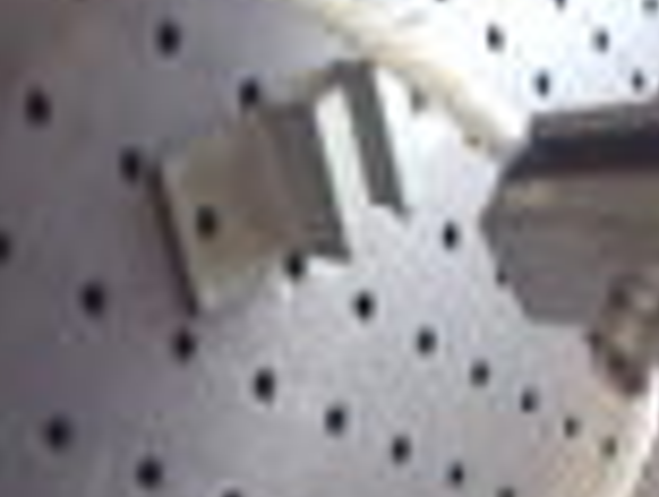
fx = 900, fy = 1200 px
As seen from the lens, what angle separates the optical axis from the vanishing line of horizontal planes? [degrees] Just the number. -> 53
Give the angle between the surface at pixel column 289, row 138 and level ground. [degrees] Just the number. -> 89
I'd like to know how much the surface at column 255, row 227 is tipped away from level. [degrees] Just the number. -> 1
